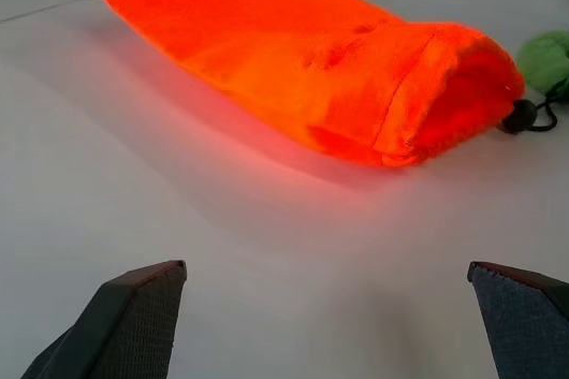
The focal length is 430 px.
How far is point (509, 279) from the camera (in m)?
0.085
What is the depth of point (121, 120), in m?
0.205
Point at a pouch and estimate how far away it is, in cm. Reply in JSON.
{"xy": [322, 62], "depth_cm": 15.7}
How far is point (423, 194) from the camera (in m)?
0.188
